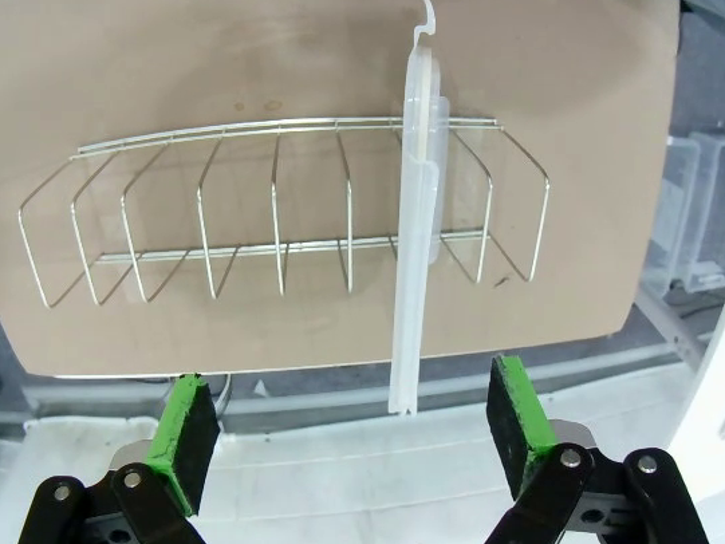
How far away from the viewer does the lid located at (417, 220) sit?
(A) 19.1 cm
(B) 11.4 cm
A
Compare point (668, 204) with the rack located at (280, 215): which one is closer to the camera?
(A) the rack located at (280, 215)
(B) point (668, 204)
A
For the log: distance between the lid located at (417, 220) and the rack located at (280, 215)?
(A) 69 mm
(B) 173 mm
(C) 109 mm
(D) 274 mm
B
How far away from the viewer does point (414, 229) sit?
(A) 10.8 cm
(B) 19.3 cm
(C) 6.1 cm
B
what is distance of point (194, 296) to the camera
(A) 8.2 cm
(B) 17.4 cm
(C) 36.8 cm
C
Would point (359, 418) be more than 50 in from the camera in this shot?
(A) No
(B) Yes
B
